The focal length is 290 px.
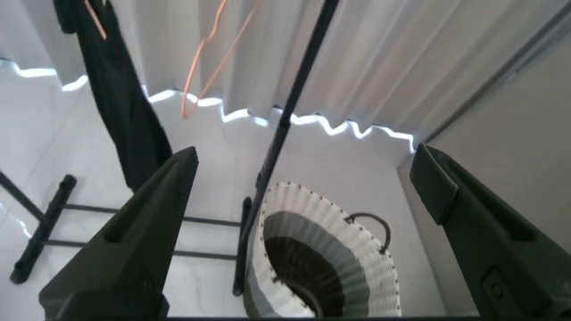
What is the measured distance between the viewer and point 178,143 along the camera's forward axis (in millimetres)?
1382

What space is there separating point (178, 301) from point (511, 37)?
159.4cm

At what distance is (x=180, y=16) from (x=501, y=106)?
52.95 inches

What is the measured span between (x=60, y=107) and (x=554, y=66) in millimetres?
2033

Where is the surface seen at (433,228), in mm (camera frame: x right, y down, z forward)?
(724, 331, 1384)

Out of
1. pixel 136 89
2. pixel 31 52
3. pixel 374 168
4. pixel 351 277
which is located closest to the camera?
pixel 136 89

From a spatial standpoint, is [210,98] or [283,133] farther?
[210,98]

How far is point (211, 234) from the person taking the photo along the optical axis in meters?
1.18

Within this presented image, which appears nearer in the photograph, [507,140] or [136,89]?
[136,89]

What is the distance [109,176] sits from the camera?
1.21 m

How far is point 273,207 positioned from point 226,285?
40.2 cm

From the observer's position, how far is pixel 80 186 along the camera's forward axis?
3.780 feet

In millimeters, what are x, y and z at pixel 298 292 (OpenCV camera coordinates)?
(52, 466, 1008)

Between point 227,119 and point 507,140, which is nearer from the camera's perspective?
point 507,140

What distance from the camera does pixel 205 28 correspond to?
116.8 cm

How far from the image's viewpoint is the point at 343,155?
161.1 cm

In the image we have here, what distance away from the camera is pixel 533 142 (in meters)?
1.04

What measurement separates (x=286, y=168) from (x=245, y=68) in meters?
0.52

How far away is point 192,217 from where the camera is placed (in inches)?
47.32

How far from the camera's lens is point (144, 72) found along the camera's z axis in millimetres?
1291

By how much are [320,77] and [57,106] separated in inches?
48.00

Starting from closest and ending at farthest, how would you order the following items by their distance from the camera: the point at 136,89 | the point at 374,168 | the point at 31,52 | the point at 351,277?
1. the point at 136,89
2. the point at 351,277
3. the point at 31,52
4. the point at 374,168

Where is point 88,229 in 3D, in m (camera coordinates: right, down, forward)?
(-0.737, 0.262, 1.074)
